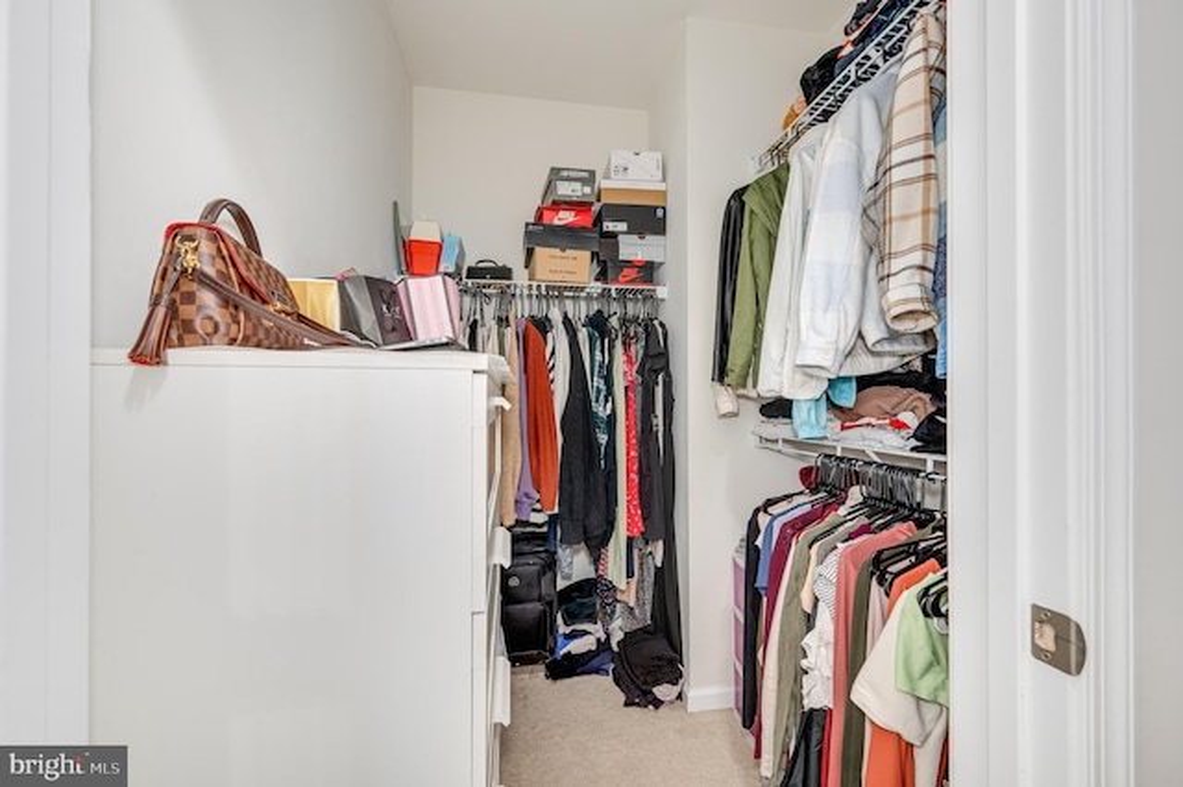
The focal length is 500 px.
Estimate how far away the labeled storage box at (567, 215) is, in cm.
220.6
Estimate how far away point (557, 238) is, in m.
2.178
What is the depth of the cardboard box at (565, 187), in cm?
217.4
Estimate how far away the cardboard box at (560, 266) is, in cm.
217.2
